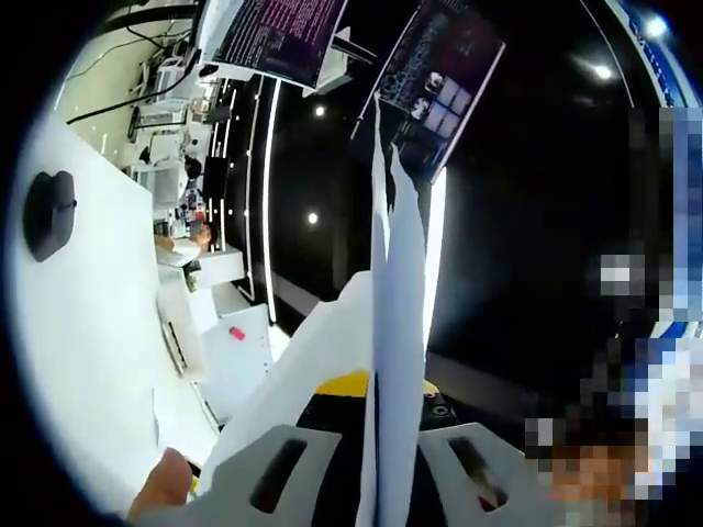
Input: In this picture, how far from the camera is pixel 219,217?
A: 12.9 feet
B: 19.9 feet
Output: B
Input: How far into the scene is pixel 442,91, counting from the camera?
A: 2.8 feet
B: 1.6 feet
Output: B
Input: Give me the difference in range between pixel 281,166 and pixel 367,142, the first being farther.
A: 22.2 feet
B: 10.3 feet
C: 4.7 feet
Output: B
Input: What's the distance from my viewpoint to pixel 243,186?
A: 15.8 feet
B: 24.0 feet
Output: A
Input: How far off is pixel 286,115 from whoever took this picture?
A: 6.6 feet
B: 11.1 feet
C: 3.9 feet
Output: B
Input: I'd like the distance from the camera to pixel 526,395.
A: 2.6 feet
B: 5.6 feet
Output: B
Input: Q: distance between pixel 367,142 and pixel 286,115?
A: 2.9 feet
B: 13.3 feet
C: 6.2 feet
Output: B
